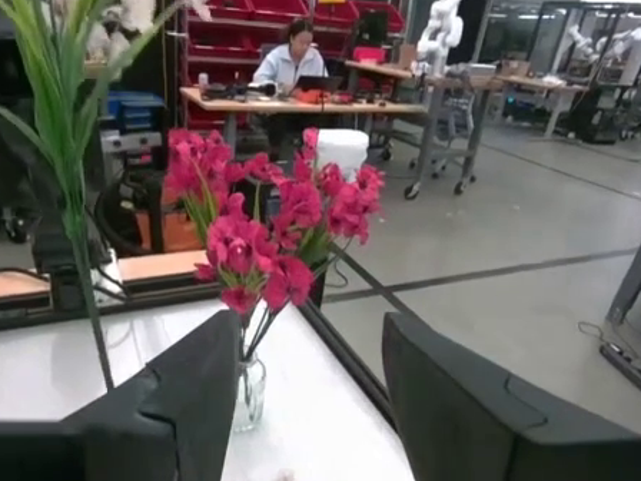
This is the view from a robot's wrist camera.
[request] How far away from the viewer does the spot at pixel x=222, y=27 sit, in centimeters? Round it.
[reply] 377cm
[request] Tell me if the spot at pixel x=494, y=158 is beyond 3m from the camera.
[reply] Yep
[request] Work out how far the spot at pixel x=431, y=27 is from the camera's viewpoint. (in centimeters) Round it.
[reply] 350cm
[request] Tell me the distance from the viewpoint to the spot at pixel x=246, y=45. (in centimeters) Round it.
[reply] 389cm
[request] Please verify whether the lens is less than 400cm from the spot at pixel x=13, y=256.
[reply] Yep
